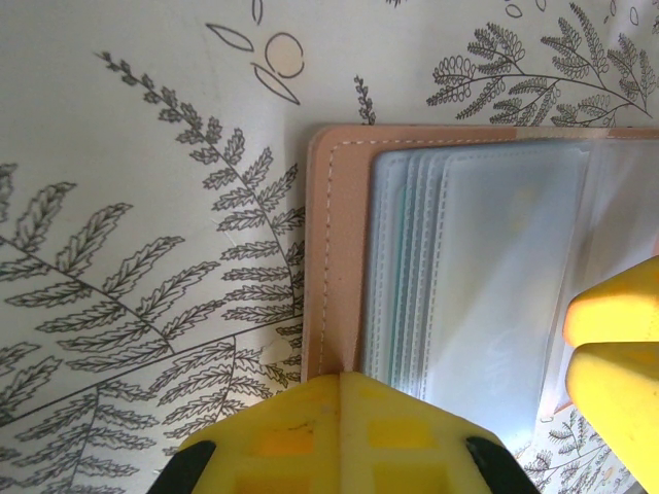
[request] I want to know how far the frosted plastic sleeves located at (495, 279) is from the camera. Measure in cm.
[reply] The depth is 9.8 cm.
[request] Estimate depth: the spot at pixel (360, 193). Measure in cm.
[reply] Roughly 7.8 cm.
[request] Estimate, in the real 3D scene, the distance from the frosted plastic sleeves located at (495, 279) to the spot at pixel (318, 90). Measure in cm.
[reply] Straight line: 6.1 cm.
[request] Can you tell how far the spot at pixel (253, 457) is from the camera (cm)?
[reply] Approximately 6.1 cm.
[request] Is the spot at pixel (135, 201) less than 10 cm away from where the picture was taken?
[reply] yes
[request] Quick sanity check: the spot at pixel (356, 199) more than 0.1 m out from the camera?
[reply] no
